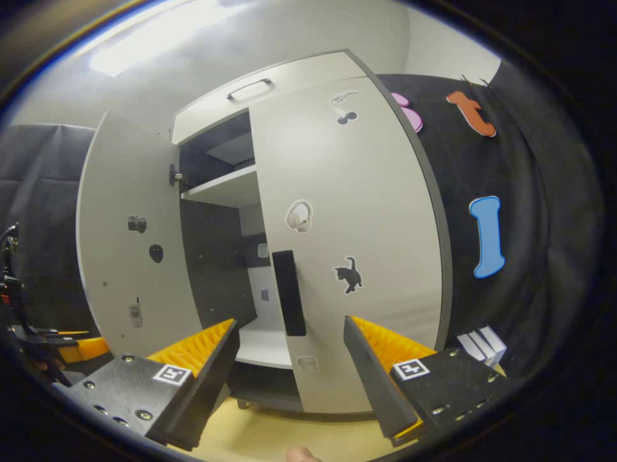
Q1. distance from camera to pixel <382, 144>?
A1. Pixel <382, 144> sits about 27.6 centimeters away.

Q2. What's the z-distance of pixel <158, 208> from the camera?
A2. 32.7 centimeters.

Q3. Could you figure out which of pixel <244, 229> and pixel <445, 301> is farther away?
A3. Pixel <244, 229> is the more distant one.

Q4. Measured from the camera, is pixel <169, 371> farther than pixel <387, 119>?
A4. no

